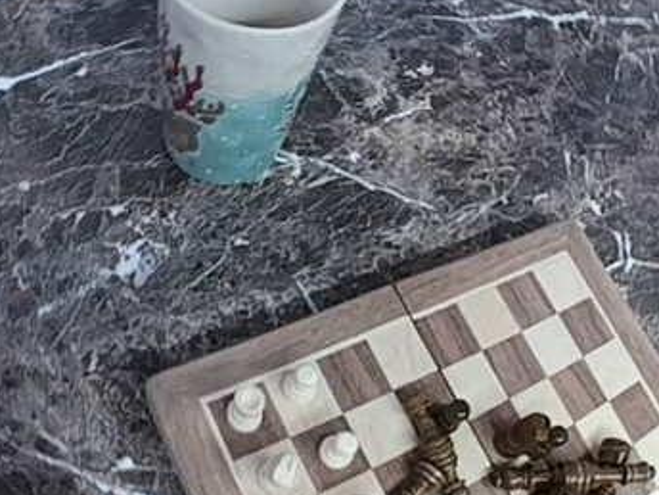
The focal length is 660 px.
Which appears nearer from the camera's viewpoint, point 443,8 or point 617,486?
point 617,486

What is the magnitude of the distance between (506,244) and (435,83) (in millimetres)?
153

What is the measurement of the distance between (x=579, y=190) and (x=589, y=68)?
0.479 feet

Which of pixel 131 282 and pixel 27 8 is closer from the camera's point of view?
pixel 131 282

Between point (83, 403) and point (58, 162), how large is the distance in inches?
5.87

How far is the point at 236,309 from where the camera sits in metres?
0.361

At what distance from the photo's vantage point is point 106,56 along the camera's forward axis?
0.424 meters

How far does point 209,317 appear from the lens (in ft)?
1.166

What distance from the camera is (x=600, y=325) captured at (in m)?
0.378

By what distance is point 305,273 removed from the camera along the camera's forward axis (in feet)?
1.249

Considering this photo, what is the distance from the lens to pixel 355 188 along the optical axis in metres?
0.417

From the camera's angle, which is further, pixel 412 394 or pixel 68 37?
pixel 68 37

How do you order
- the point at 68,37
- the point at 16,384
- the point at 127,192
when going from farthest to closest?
the point at 68,37
the point at 127,192
the point at 16,384

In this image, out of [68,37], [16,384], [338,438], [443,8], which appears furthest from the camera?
[443,8]

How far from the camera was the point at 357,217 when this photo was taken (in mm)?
407

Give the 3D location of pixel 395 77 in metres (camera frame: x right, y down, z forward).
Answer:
(0.048, -0.125, 0.472)

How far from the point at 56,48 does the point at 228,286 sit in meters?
0.213

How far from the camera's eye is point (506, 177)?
451 mm

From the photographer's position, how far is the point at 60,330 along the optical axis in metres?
0.332

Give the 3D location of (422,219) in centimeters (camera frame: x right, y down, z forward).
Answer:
(5.9, -1.8, 41.8)

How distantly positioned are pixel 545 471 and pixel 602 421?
2.35 inches

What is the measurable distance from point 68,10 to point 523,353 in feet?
1.275

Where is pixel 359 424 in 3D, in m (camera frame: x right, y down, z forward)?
(0.014, 0.088, 0.318)
